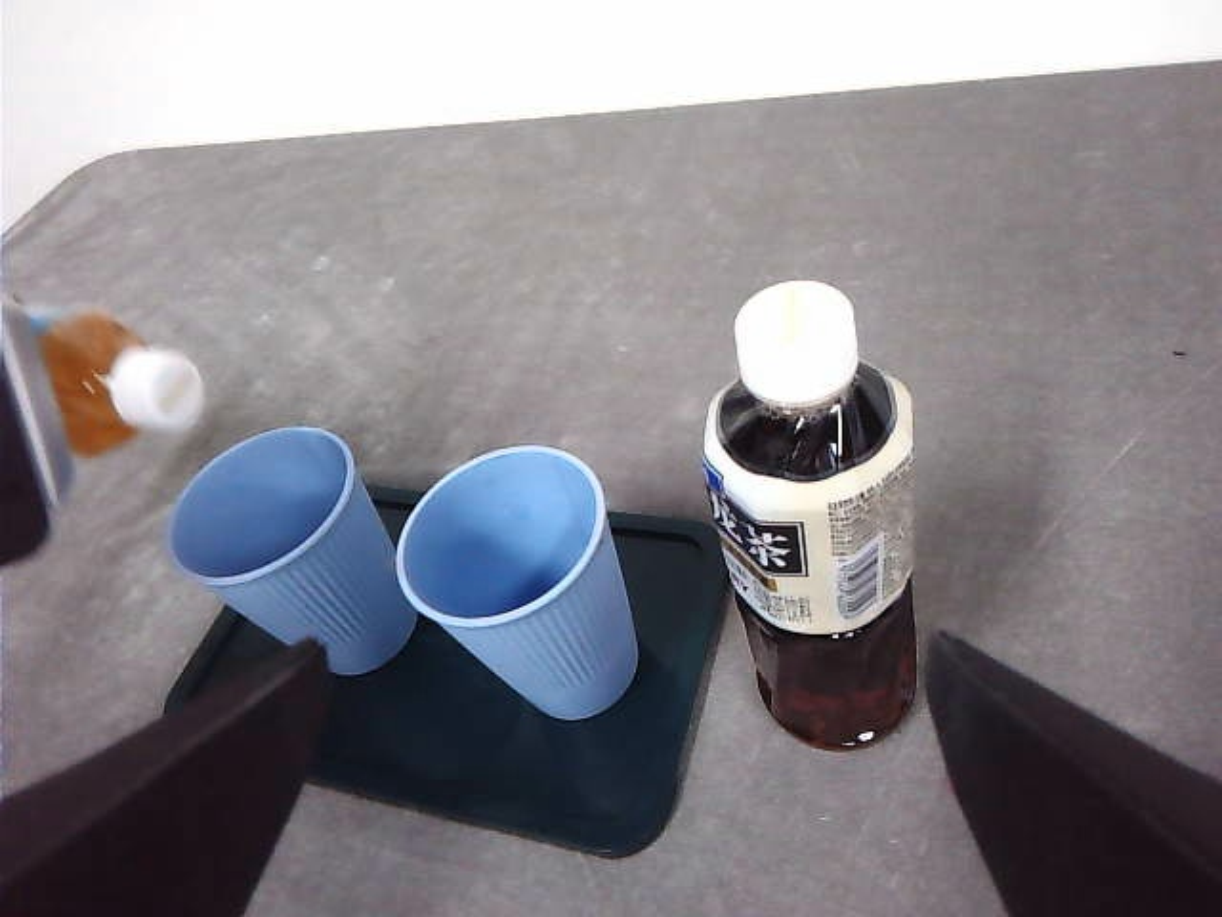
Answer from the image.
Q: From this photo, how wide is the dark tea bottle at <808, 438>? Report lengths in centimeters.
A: Roughly 5.8 centimeters.
